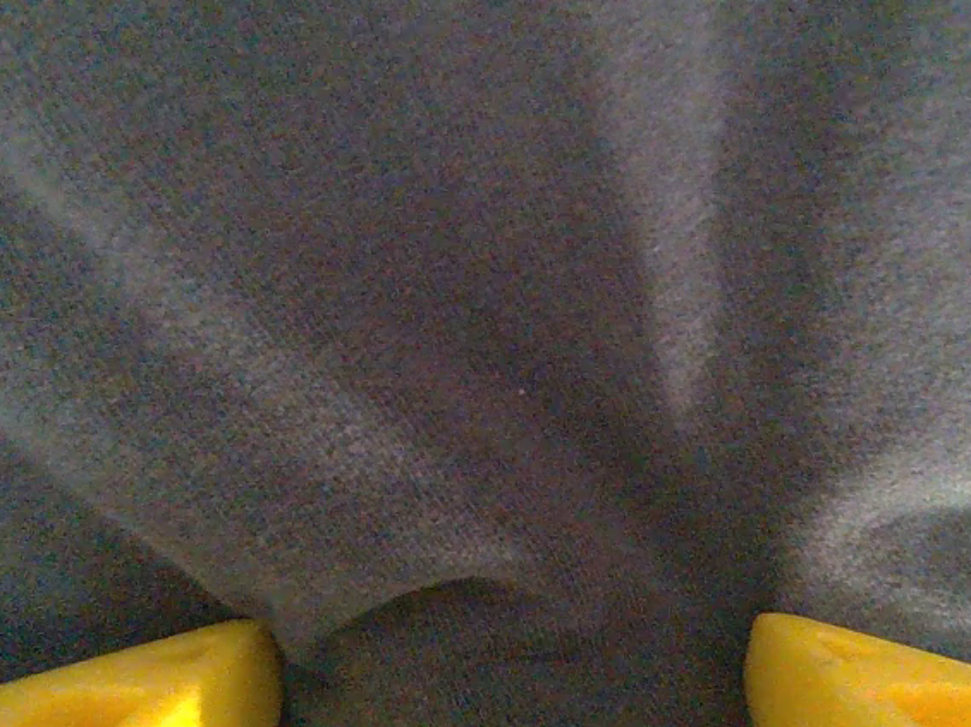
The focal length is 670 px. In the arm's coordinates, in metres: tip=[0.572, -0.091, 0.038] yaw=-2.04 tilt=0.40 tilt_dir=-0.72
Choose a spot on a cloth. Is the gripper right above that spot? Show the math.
Cloth: at (473, 296)
Spot straight below the gripper: (514, 645)
Error right in the picture ≈ -0.005 m
Error up in the picture ≈ 0.048 m
Picture right, in the arm's axes = (cos(yaw), sin(yaw)) = (cos(-2.04), sin(-2.04)) = (-0.452, -0.892)
Picture up, in the arm's axes = (-sin(yaw), cos(yaw)) = (0.892, -0.452)
Move = error right * picture right + error up * picture up = -0.005 * (-0.452, -0.892) + 0.048 * (0.892, -0.452) = (0.045, -0.017) m
New position = tip + move = (0.572, -0.091) + (0.045, -0.017) = (0.617, -0.108) m
Length of the move = sqrt(0.045^2 + (-0.017)^2) = 0.048 m
Lined up (within 0.02 m)? 0.048 >= 0.02, so no
